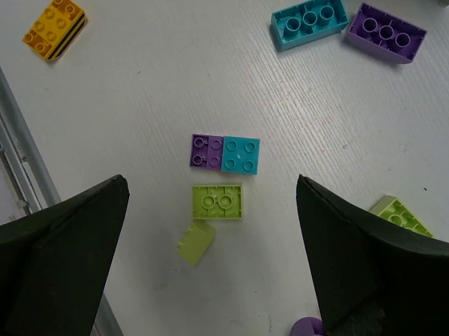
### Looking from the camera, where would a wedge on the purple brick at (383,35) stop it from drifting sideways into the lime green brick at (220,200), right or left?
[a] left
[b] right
a

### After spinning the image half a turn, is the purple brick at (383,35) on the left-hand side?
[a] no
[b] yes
b

